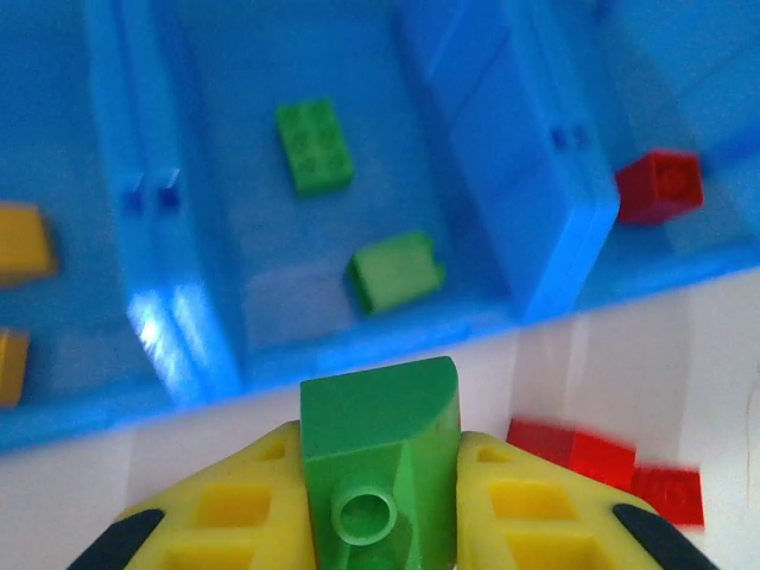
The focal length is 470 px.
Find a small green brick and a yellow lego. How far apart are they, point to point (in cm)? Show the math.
Small green brick: pixel (394, 272), depth ≈ 23.3 cm
Yellow lego: pixel (27, 258), depth ≈ 21.7 cm
Difference across the image ≈ 17.3 cm
Depth difference = 23.3 - 21.7 = 1.6 cm
Straight-line distance = √(difference across the image² + depth difference²) = √(17.3² + 1.6²) = 17.4 cm
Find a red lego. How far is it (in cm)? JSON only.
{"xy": [660, 187], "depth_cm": 27.0}
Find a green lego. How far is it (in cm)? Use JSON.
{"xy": [381, 430], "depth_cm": 7.1}
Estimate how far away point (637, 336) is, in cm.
29.3
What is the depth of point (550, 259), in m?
0.188
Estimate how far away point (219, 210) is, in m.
0.246
